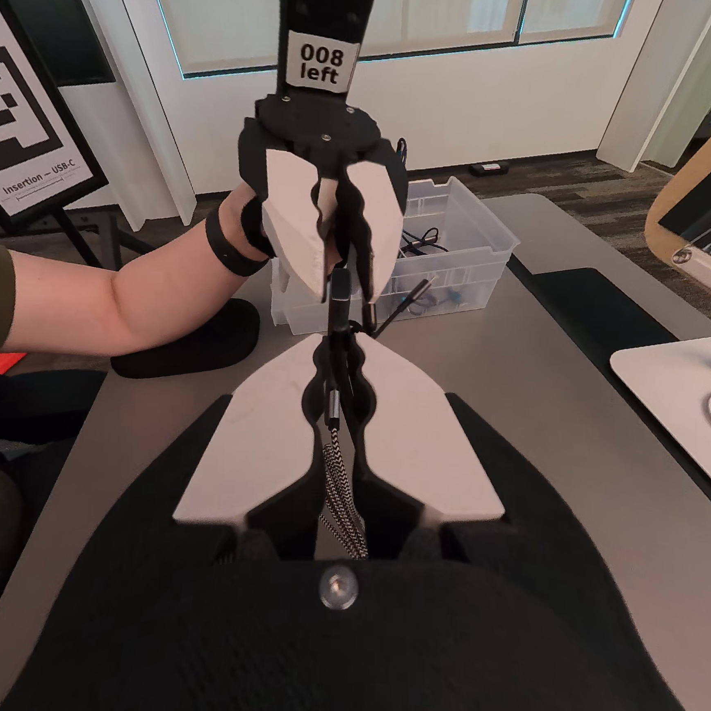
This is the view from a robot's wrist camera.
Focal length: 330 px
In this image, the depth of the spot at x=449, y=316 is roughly 45.3 cm.
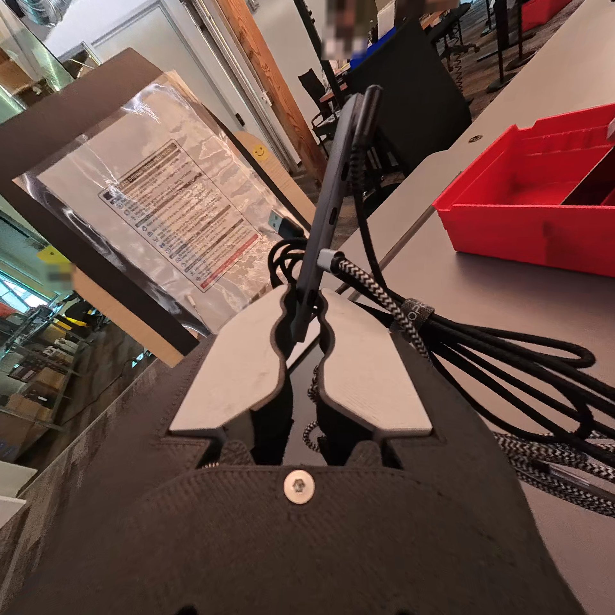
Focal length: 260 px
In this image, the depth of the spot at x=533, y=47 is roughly 260.5 cm.
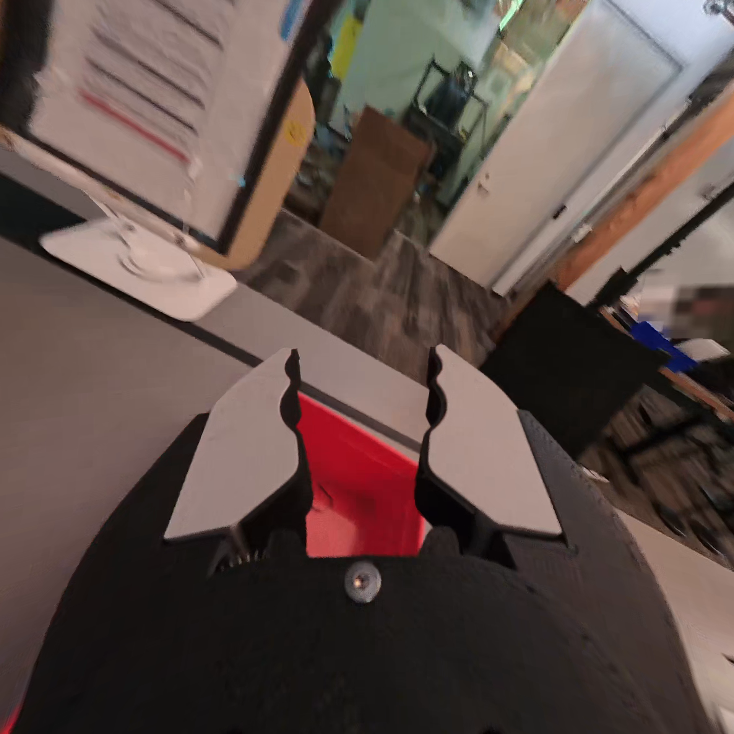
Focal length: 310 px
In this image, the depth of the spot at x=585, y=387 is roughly 81.8 cm.
